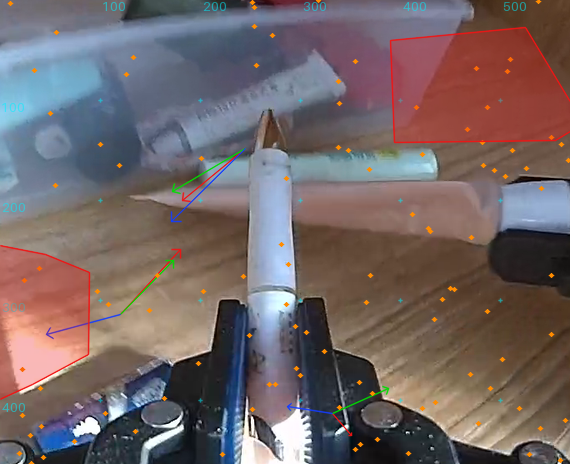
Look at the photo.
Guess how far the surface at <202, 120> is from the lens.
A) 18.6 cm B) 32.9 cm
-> A
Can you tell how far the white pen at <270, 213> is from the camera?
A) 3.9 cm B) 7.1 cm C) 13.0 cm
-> C
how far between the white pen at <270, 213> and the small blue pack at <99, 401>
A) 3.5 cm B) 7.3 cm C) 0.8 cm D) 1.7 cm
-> B
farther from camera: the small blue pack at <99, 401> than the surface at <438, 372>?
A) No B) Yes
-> A
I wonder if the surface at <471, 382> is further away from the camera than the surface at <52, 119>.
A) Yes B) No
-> A
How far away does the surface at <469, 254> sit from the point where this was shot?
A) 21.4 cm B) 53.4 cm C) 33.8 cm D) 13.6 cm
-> A
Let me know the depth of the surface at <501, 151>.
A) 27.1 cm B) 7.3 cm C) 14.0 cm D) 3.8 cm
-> A
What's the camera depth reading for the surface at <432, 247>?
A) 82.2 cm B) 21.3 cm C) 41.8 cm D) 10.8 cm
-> B
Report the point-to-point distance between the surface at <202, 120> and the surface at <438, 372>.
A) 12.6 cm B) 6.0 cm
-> A
